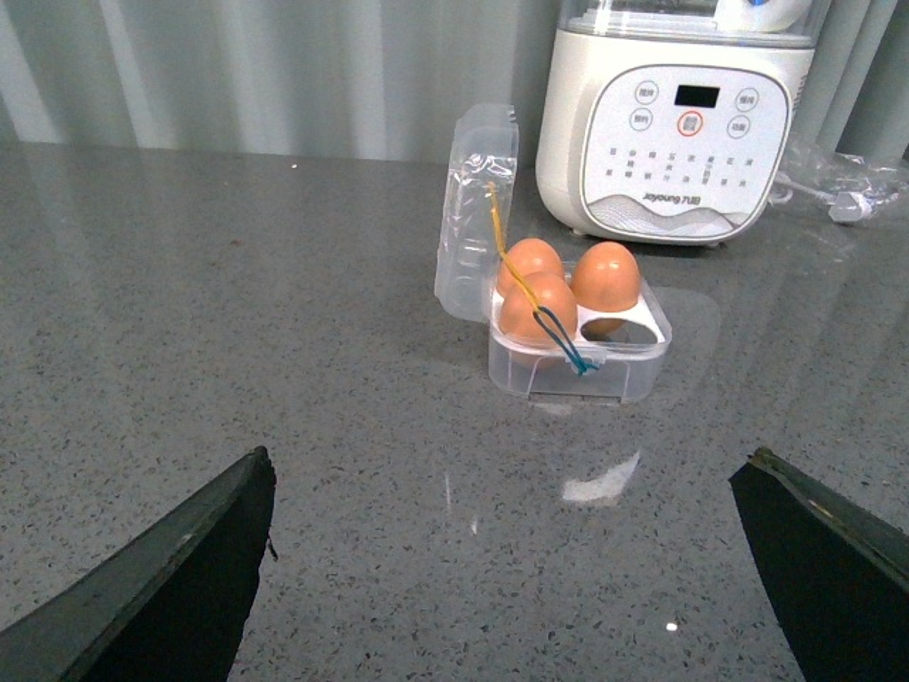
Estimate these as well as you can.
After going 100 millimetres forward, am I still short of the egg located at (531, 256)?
yes

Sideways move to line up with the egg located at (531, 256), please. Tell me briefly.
Roughly 36 millimetres to the right.

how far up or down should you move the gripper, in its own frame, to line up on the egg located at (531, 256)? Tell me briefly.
You'd move 48 millimetres down.

